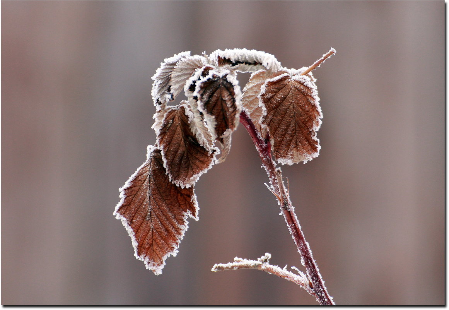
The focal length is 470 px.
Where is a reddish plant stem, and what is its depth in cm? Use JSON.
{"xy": [287, 210], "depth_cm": 18.2}
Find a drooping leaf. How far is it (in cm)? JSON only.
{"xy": [155, 212], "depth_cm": 19.8}
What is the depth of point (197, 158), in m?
0.19
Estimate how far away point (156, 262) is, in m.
0.20
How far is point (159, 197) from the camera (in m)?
0.20
